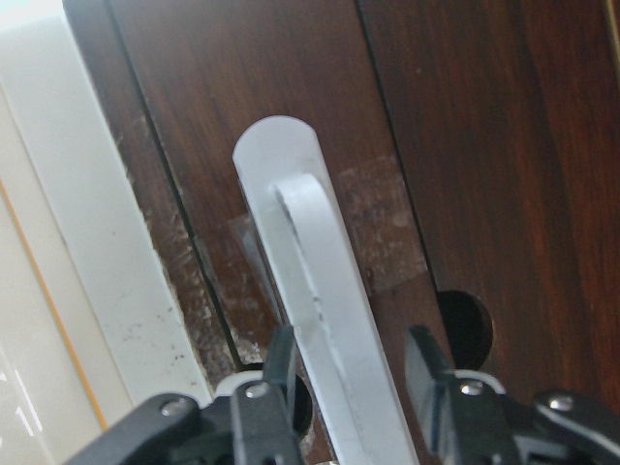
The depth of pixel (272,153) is 15cm.
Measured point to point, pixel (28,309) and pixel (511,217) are 18cm apart.
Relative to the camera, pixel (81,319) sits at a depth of 16cm.
